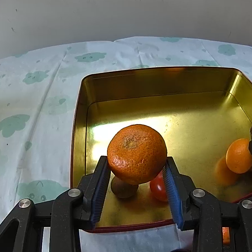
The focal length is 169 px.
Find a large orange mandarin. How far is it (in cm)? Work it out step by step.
Pixel: (136, 153)
Edge pixels: (118, 178), (155, 129)
Size in the image = √((155 − 118)² + (178 − 129)²) = 61 px
Actual size ≈ 4.0 cm
Distance = focal length × actual size ÷ size in the image = 169 × 4.0 ÷ 61 = 11.1 cm
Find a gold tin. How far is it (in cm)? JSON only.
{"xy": [162, 84], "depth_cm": 23.5}
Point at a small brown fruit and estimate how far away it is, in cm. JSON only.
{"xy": [124, 190], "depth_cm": 14.2}
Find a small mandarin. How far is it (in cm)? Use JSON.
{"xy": [239, 156], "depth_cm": 15.0}
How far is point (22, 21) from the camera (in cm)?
41.5
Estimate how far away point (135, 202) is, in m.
0.15
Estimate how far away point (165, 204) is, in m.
0.15
